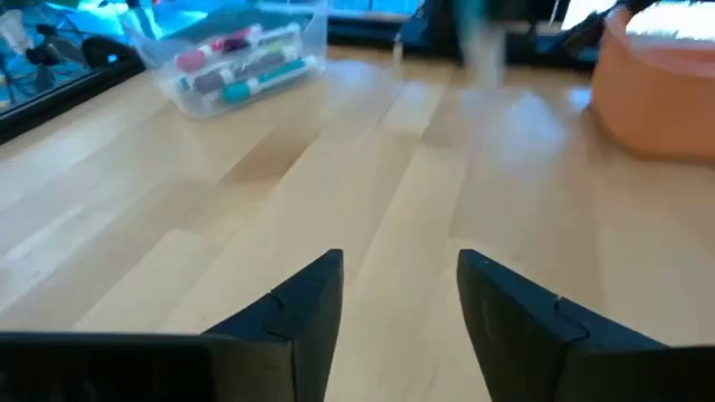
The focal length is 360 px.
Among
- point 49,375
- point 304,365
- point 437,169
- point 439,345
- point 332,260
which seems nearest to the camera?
point 49,375

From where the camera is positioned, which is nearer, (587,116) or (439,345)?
(439,345)

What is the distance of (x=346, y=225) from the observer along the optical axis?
258mm

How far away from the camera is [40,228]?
264 millimetres

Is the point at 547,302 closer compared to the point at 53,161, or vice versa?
the point at 547,302

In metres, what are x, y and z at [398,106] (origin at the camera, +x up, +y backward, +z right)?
(0.104, -0.383, 0.039)

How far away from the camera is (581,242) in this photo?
0.239 metres

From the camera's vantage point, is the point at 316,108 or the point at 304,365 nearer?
the point at 304,365

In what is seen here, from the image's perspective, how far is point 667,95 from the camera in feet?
0.867

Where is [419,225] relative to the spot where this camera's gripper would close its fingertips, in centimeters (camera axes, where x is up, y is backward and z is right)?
(0.5, -14.6, 3.1)

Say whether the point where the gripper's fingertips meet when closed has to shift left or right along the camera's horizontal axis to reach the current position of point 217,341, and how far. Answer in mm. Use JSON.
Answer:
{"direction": "left", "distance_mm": 24}

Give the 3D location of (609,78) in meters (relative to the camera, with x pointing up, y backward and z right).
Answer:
(0.111, -0.314, 0.218)

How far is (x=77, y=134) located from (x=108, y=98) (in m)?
0.079

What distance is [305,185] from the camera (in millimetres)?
291

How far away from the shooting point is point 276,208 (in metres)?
0.273

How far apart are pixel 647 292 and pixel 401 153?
19.7 centimetres

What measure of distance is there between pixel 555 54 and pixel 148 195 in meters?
0.461

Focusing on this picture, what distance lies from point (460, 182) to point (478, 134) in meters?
0.077

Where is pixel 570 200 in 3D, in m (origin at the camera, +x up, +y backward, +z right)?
(0.003, -0.270, 0.157)

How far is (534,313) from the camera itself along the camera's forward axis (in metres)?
0.066

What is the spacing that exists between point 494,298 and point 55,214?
328 mm

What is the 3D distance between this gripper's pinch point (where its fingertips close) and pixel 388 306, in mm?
106

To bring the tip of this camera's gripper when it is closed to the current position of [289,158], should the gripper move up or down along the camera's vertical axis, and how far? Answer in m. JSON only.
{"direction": "up", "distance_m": 0.060}

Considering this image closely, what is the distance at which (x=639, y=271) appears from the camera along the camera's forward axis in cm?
22.0

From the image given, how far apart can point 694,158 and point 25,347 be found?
406mm

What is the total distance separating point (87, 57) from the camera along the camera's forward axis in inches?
18.48

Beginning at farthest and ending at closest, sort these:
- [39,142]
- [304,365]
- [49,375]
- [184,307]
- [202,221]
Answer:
[39,142], [202,221], [184,307], [304,365], [49,375]
